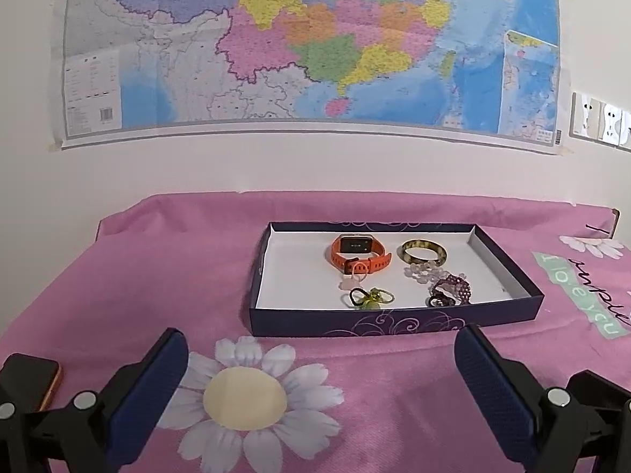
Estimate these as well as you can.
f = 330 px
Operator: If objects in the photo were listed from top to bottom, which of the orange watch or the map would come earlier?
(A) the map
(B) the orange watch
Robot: A
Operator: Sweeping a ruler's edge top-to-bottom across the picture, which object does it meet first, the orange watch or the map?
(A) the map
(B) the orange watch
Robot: A
